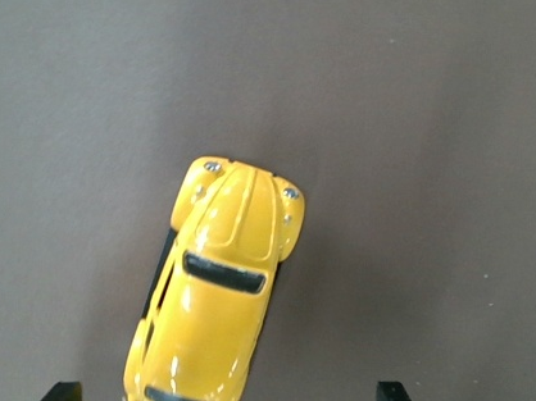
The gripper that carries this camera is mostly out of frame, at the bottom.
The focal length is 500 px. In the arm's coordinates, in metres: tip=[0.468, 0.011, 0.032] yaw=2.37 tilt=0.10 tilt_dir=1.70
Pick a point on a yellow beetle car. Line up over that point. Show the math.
Yellow beetle car: at (236, 222)
Going straight down, the gripper lands at: (229, 375)
Error right in the picture ≈ 0.004 m
Error up in the picture ≈ 0.053 m
Picture right, in the arm's axes = (cos(yaw), sin(yaw)) = (cos(2.37), sin(2.37)) = (-0.717, 0.697)
Picture up, in the arm's axes = (-sin(yaw), cos(yaw)) = (-0.697, -0.717)
Move = error right × picture right + error up × picture up = 0.004 × (-0.717, 0.697) + 0.053 × (-0.697, -0.717) = (-0.040, -0.035) m
New position = tip + move = (0.468, 0.011) + (-0.040, -0.035) = (0.428, -0.024) m
Distance to move = √((-0.040)² + (-0.035)²) = 0.053 m
Lined up already (within 0.02 m)? 0.053 ≥ 0.02, so no
